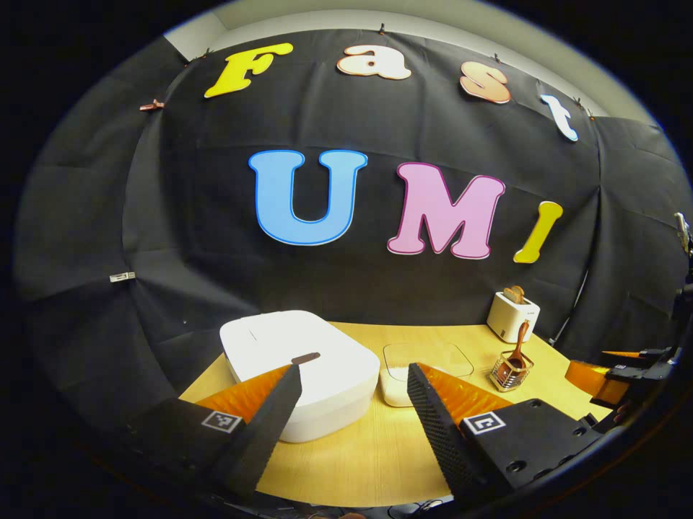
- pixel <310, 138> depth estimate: 0.558 m.
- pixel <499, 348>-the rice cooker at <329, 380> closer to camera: The rice cooker at <329, 380>.
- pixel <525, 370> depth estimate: 0.373 m.
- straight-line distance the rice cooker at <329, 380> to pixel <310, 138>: 0.645 m.
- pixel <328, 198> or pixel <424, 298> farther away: Pixel <424, 298>.
